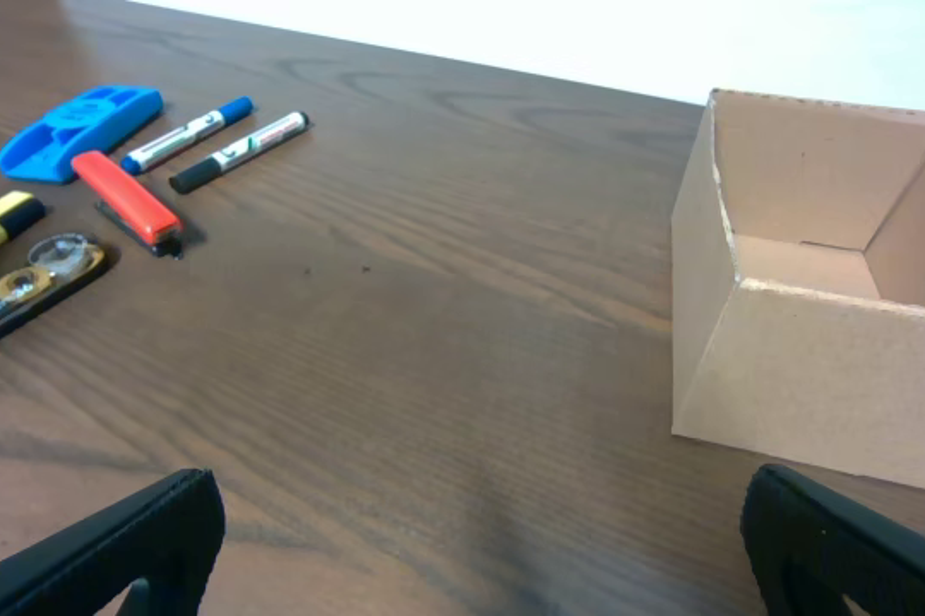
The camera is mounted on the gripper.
[request] How much further along its pointing direction must the tool tip go to reach the level of the box located at (852, 213)? Give it in inches.
[reply] 11.2
[request] Find the depth of the yellow highlighter located at (7, 216). Give it in inches.
[reply] 14.7
[request] What lateral offset separates the box located at (852, 213) from the gripper's fingertips? Give it in inches. Count right as positive.
[reply] +9.6
[request] The yellow highlighter located at (7, 216) sits on which side of the fingers, left or right?
[reply] left
